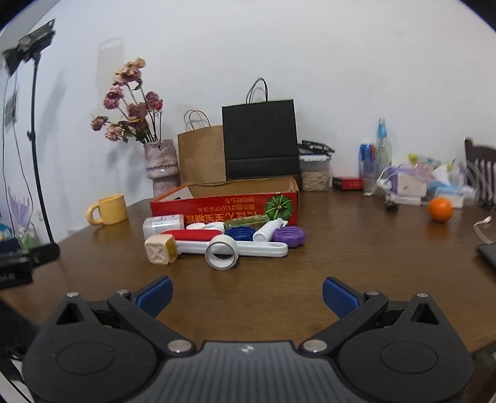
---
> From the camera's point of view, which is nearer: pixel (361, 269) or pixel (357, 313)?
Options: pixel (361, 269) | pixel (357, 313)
pixel (357, 313)
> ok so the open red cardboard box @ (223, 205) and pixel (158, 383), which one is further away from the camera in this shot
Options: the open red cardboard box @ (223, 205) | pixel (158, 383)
the open red cardboard box @ (223, 205)
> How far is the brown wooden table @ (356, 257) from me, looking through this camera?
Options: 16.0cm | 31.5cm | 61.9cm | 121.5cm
31.5cm
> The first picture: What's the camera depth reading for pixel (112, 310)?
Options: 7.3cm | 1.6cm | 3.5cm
7.3cm
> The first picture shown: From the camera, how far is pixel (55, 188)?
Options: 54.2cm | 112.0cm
112.0cm
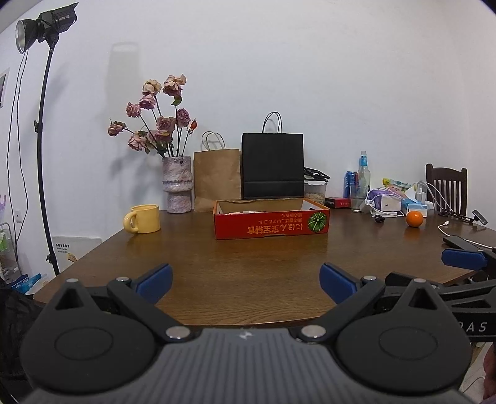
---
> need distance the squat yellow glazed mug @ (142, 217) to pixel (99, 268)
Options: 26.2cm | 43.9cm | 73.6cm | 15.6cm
26.2cm
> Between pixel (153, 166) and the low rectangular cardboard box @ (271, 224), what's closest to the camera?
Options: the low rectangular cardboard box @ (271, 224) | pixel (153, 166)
the low rectangular cardboard box @ (271, 224)
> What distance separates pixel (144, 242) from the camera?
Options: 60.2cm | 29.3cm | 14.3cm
60.2cm
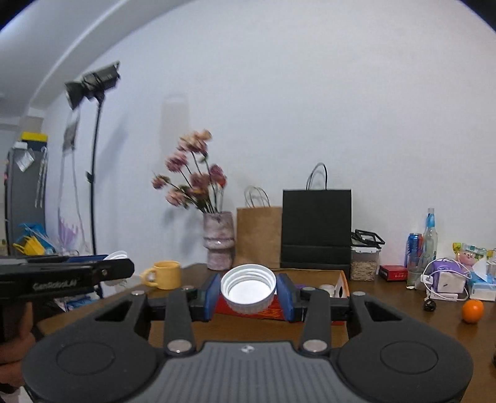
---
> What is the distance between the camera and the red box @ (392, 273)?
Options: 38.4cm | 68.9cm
68.9cm
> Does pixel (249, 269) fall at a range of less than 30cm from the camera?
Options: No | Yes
Yes
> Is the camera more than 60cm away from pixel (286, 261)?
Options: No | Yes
Yes
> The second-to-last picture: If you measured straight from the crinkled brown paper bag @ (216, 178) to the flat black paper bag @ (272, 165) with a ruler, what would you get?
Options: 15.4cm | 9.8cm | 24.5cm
24.5cm
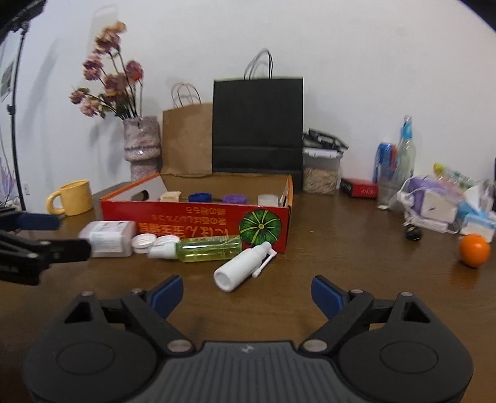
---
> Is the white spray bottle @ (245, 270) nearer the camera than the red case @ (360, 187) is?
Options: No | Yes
Yes
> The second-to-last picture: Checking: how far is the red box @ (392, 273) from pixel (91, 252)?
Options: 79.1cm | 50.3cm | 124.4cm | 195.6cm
195.6cm
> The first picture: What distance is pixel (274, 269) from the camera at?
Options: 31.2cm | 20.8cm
31.2cm
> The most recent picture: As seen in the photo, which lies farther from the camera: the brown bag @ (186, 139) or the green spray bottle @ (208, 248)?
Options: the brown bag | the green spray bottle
the brown bag
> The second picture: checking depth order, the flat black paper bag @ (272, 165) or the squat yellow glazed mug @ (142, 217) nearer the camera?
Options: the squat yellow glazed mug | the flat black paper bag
the squat yellow glazed mug
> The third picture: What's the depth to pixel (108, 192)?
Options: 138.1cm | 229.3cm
138.1cm
